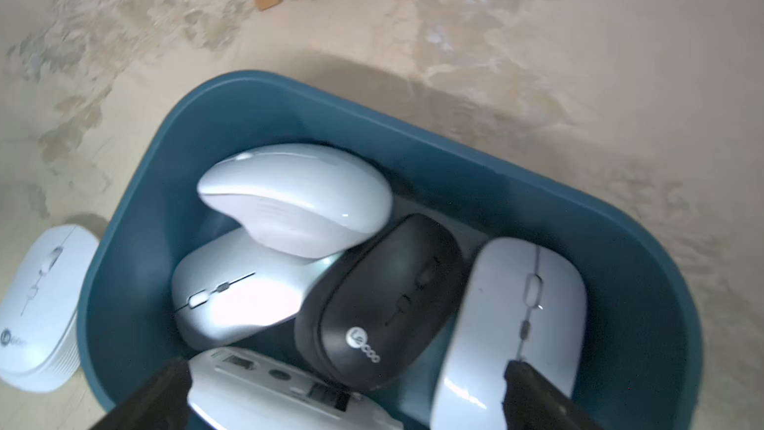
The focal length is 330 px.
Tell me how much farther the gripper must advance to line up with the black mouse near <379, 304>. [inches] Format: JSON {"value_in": 2.4}
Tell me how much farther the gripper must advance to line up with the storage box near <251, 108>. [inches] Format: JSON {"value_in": 5.0}
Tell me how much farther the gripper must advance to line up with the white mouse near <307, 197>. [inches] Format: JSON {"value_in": 3.4}
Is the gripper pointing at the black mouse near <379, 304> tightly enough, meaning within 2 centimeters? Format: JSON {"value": false}
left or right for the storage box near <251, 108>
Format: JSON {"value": "left"}
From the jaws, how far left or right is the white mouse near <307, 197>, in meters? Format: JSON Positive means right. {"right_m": -0.021}
